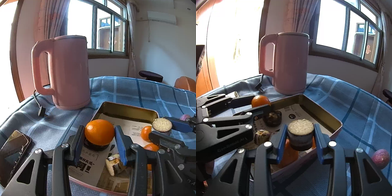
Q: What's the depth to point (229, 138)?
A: 63 millimetres.
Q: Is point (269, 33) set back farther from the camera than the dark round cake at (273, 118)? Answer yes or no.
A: Yes.
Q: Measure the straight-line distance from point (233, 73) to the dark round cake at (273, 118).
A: 1333 millimetres.
